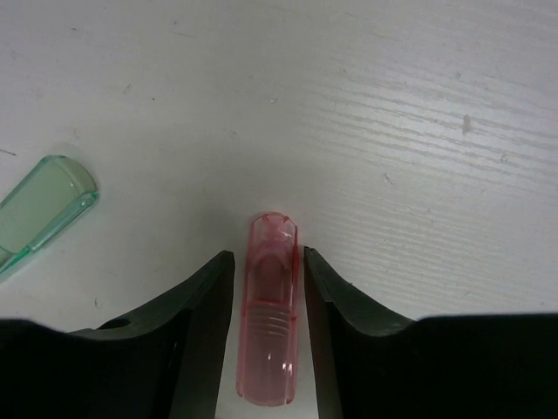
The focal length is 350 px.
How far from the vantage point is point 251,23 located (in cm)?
14.0

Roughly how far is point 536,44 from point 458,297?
0.105 m

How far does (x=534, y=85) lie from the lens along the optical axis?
13.3cm

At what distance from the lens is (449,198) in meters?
0.142

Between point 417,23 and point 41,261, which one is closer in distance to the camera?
point 417,23

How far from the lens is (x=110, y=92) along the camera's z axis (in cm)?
14.9

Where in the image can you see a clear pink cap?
(270, 323)

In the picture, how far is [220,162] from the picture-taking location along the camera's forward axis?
149 millimetres

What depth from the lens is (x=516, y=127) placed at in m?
0.136

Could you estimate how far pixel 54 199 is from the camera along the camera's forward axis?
143 millimetres

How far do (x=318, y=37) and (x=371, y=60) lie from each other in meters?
0.023

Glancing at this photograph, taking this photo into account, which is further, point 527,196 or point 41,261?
point 41,261

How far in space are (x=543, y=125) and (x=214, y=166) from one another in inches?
5.27

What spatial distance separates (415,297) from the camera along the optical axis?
0.489ft

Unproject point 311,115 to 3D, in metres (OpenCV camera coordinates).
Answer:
(0.013, -0.040, 0.143)

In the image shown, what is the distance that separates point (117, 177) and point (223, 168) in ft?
0.162

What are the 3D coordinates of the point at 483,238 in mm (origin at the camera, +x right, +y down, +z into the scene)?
(85, 11, 143)
